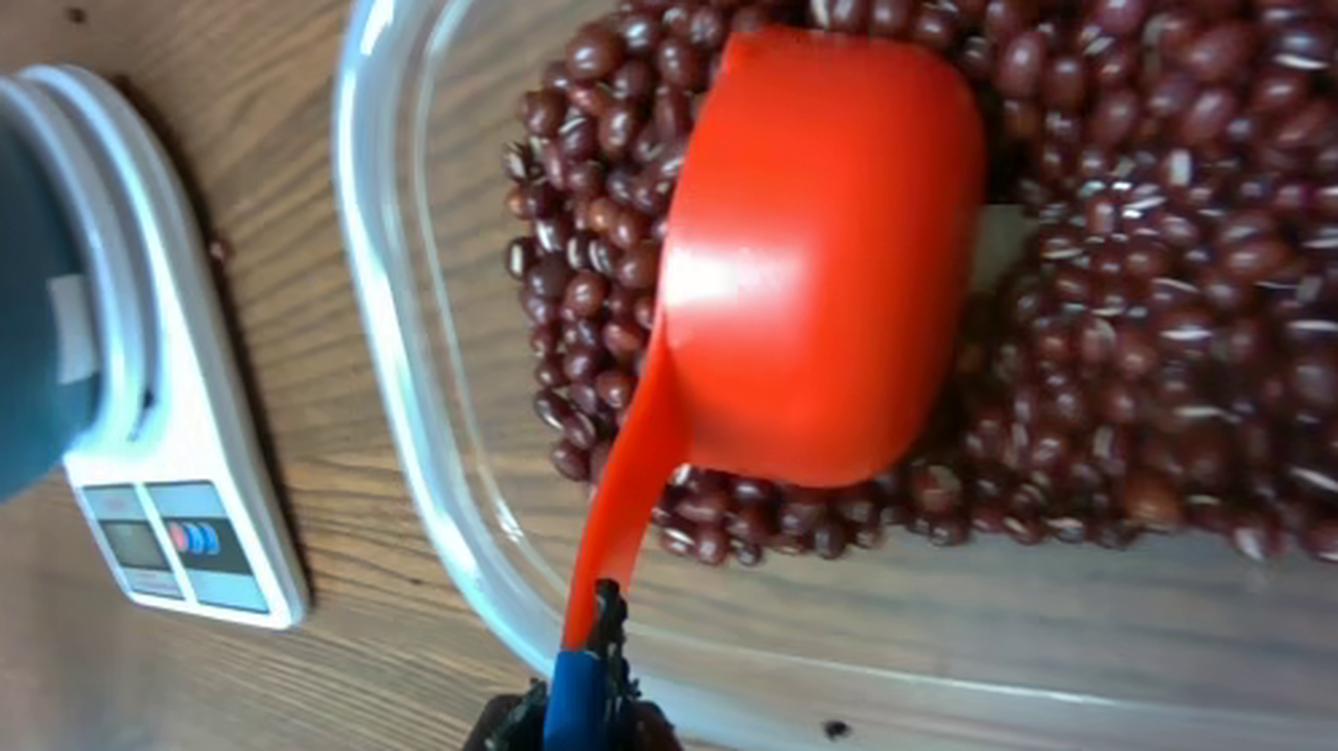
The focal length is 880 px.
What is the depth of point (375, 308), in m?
0.137
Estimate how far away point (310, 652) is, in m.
0.342
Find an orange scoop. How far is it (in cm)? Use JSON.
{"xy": [833, 176], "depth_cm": 10.5}
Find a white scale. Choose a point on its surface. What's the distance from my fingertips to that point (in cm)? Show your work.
Where the fingertips would meet: pixel (599, 747), depth ~ 9.5 cm
White scale: pixel (168, 472), depth ~ 33.1 cm
Forward = object depth - fingertip depth = 33.1 - 9.5 = 23.6 cm
Right of the fingertips ~ -16.4 cm
Down from the fingertips ~ -1.7 cm
Total distance = sqrt(forward**2 + right**2 + down**2) = sqrt(23.6**2 + (-16.4)**2 + (-1.7)**2) = 28.8 cm
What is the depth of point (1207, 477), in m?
0.110
